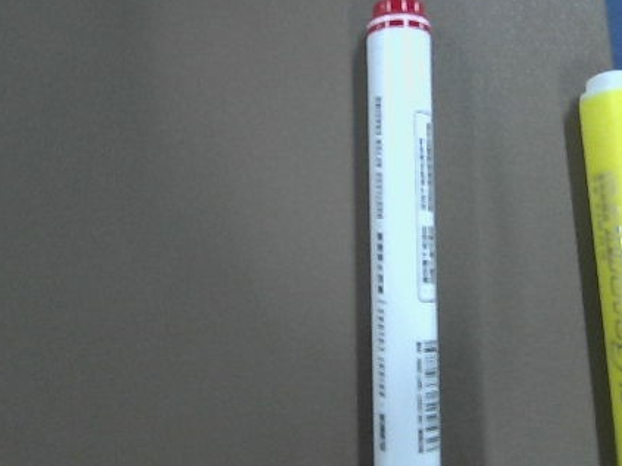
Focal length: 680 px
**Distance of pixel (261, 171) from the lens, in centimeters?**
Its depth is about 17.2 cm.

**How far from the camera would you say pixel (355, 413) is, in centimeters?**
Pixel (355, 413) sits about 16.6 cm away.

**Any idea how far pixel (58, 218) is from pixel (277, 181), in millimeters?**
Best guess: 55 mm.

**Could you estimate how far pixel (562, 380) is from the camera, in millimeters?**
Looks like 165 mm.

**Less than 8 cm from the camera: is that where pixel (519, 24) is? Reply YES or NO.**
NO

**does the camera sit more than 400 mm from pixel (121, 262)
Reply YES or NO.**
NO

